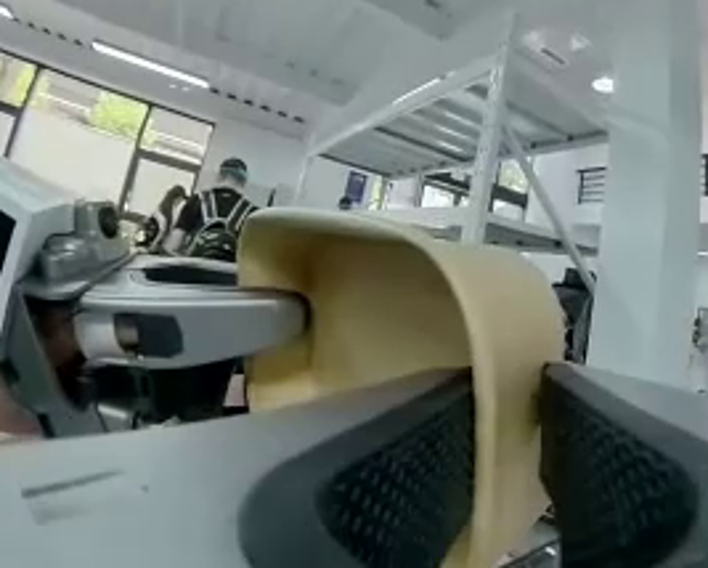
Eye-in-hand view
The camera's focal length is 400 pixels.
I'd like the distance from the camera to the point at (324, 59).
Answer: I'd estimate 3.50 m.
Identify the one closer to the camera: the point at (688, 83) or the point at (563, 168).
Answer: It's the point at (688, 83).
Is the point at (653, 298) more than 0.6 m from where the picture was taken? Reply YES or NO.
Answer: YES
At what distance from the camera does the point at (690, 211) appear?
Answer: About 0.86 m.
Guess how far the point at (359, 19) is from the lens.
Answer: The camera is 2.63 m from the point at (359, 19).
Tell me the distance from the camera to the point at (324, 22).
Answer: About 2.80 m.
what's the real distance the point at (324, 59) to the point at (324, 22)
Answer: Straight line: 0.70 m.
